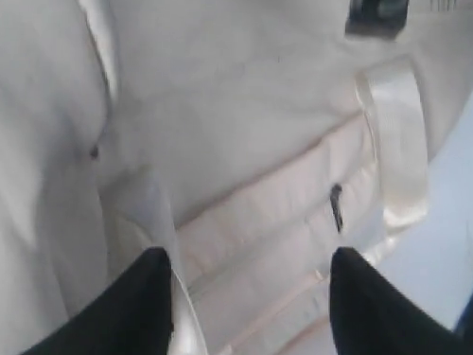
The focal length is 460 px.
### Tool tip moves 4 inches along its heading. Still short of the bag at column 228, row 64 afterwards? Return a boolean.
True

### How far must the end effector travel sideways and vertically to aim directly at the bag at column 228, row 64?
Left: 0.5 inches, up: 0.9 inches.

